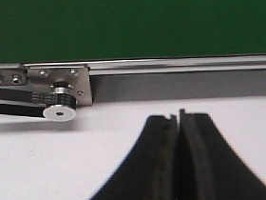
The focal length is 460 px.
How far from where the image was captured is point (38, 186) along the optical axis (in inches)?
16.33

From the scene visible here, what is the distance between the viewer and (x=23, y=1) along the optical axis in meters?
0.424

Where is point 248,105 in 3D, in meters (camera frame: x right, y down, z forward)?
(0.111, 0.006, 0.446)

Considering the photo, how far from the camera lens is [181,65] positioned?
397mm

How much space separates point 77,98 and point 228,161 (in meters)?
0.348

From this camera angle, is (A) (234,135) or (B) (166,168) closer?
(B) (166,168)

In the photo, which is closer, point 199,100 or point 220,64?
point 220,64

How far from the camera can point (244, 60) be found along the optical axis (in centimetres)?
39.2

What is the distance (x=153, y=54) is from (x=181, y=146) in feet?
0.938

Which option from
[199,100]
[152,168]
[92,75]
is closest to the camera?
[152,168]

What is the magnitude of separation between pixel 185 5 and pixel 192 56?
0.057 meters

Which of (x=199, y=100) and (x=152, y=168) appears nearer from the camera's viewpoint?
(x=152, y=168)

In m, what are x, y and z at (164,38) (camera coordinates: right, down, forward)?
(0.027, -0.053, 0.400)

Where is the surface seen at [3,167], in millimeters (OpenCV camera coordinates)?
(-110, 56, 424)

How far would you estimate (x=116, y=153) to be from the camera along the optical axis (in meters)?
0.427

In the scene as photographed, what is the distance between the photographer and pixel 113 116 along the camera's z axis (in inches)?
17.51

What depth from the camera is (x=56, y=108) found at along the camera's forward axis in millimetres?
402

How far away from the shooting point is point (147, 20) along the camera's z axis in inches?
16.17

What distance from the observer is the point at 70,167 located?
42.2 centimetres

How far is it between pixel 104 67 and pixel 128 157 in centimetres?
30.1

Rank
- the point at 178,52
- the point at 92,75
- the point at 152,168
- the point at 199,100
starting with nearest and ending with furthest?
the point at 152,168
the point at 178,52
the point at 92,75
the point at 199,100

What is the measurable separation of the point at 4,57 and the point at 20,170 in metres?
0.099

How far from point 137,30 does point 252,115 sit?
5.44 inches
